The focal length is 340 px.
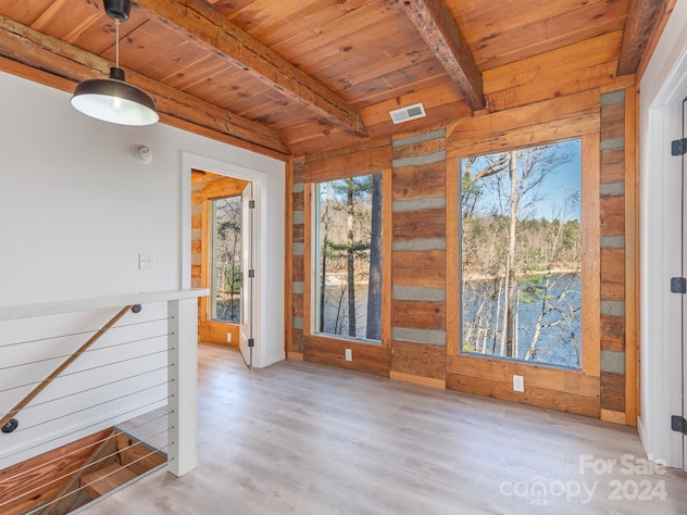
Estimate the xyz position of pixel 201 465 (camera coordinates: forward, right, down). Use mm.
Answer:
(2103, -879, 1290)

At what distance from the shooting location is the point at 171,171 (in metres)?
3.07

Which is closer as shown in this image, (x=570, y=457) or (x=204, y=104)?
(x=570, y=457)

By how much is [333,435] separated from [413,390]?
1094mm

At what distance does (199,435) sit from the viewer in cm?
247

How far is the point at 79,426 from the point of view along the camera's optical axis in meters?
2.48

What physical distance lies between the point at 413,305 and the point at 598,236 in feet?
5.37

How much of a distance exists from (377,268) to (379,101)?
175cm

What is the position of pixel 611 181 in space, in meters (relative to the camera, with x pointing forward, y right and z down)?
(2.57, 2.03, -0.57)

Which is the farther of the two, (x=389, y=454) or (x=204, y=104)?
(x=204, y=104)

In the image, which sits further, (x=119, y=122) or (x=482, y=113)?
(x=482, y=113)

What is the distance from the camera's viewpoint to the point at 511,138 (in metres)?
2.96

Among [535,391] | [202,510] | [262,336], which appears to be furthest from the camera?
[262,336]

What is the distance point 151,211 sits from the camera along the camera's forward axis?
2922 mm

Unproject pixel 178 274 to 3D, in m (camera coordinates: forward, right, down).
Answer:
(3.11, -1.51, 0.16)

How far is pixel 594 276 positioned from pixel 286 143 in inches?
137

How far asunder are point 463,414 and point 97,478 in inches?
111

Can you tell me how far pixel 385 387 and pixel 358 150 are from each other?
2561 millimetres

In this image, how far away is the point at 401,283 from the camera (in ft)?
11.6

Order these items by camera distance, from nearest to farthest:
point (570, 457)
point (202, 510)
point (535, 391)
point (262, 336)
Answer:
point (202, 510)
point (570, 457)
point (535, 391)
point (262, 336)

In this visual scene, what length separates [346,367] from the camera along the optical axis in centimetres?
389

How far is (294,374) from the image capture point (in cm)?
373

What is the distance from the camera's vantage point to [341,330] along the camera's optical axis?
4.04 metres
